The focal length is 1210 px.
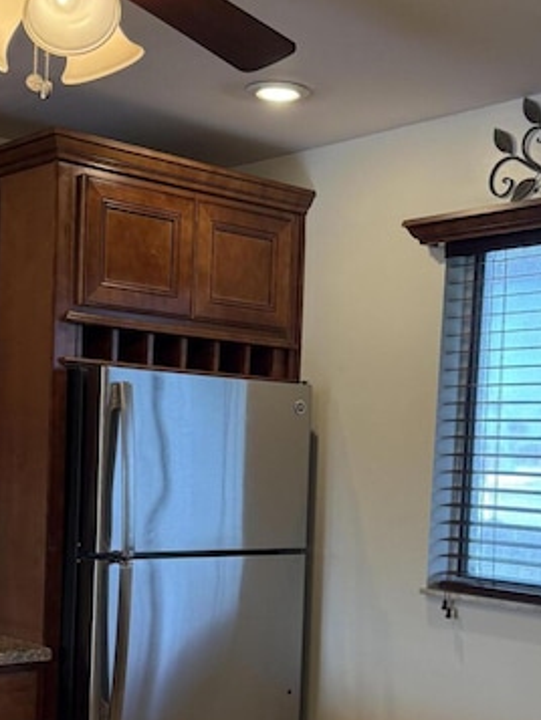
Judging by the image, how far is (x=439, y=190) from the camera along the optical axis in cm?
328

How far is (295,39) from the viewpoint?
106 inches

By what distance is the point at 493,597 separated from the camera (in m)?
3.00

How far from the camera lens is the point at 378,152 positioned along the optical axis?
11.3ft

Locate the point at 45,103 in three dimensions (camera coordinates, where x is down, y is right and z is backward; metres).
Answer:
(-0.67, -0.60, -3.29)

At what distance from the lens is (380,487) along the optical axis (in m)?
3.35

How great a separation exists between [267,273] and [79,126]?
2.22ft

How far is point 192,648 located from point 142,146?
1500mm

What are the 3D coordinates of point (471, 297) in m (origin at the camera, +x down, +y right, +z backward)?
(-0.16, 0.52, -3.19)

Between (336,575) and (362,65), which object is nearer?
(362,65)

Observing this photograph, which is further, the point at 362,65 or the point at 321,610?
the point at 321,610

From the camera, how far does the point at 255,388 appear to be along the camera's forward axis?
326 cm

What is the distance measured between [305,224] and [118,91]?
762 mm

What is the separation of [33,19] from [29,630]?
1.79m

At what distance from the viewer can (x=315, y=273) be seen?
3.60m

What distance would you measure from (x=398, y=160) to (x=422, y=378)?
61 cm

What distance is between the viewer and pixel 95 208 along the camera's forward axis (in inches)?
124

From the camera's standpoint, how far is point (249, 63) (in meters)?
2.14

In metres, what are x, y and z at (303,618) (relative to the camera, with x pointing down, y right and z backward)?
(0.74, 0.10, -3.42)

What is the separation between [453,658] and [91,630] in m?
0.94
